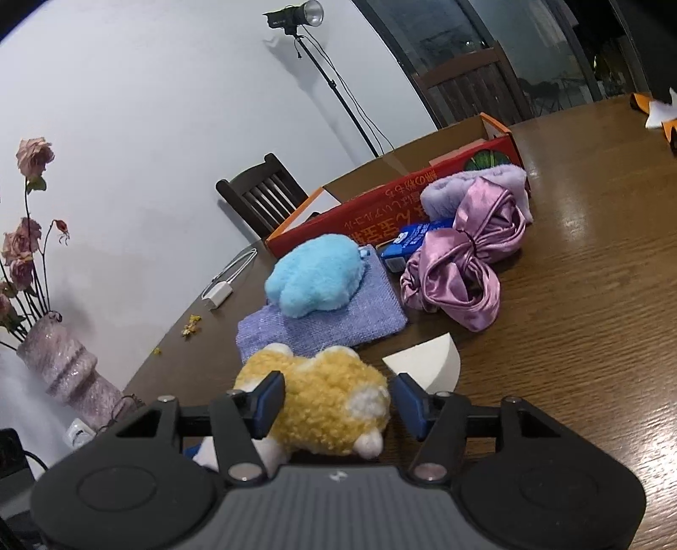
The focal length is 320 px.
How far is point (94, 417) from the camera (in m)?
0.433
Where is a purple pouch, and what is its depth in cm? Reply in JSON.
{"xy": [339, 322], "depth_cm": 23.8}
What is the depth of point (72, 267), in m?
0.532
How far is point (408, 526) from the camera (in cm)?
4.2
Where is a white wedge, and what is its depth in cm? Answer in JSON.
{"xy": [427, 364], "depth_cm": 16.1}
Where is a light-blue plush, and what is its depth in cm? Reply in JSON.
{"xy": [317, 275], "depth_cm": 22.9}
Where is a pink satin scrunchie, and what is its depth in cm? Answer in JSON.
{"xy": [461, 271], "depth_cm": 18.9}
